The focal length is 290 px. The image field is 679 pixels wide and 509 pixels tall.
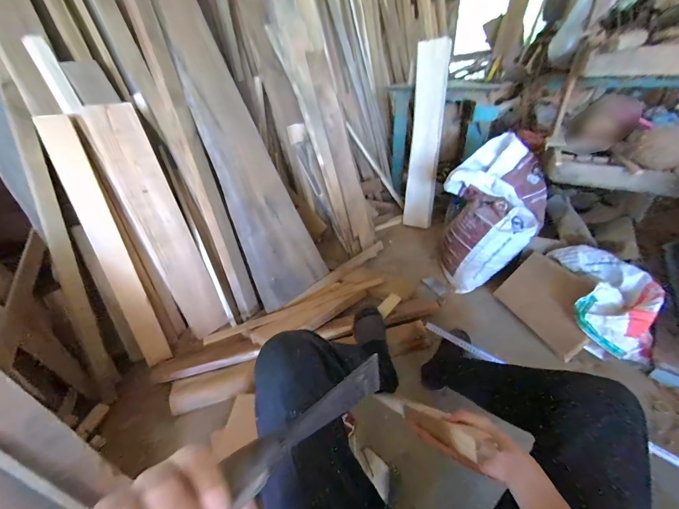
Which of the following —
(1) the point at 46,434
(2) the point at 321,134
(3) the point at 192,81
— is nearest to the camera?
(1) the point at 46,434

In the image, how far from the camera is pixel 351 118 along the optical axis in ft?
6.500

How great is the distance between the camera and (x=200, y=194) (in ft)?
3.464

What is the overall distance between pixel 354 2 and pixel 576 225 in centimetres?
201.0

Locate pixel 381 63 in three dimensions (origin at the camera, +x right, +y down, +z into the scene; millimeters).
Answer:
(345, -1574, 2407)

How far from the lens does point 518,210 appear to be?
116.5cm

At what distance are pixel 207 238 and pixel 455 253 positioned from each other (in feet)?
3.433

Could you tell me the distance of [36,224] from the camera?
85.2 cm

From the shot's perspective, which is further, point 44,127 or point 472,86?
point 472,86

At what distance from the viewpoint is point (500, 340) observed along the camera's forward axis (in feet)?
3.877

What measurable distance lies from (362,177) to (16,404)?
1.847 meters

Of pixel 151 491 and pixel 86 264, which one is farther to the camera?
pixel 86 264

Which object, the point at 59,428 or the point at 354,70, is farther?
the point at 354,70

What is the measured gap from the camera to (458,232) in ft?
4.284

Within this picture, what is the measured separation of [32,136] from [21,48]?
0.745 ft

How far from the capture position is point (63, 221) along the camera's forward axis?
2.769 ft

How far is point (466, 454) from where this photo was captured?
0.412 m

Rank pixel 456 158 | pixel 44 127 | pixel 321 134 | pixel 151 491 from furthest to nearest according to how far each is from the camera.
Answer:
pixel 456 158, pixel 321 134, pixel 44 127, pixel 151 491

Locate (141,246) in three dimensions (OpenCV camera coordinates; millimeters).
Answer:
(-691, -27, 1023)

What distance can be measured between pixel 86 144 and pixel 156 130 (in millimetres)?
239

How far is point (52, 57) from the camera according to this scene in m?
0.796

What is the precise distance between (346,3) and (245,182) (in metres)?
1.682

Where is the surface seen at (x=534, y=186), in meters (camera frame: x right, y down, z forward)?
(0.803, -0.279, 1.200)
